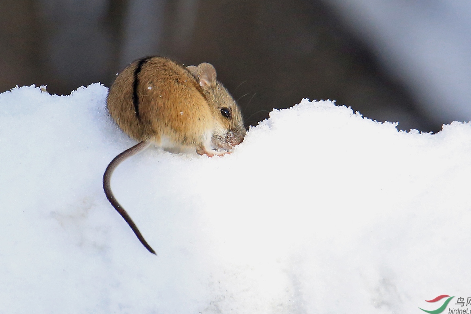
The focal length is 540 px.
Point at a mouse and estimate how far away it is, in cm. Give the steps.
Position in the image: (171, 114)
Edge pixels: (103, 178), (220, 83)
Apparent size = √((220 - 103)² + (178 - 83)²) = 151 px
Real size ≈ 8.2 cm
Depth = focal length · real size / apparent size = 540 · 8.2 / 151 = 29.3 cm
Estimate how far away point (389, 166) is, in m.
0.251
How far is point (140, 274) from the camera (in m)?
0.215
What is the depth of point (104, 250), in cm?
22.2
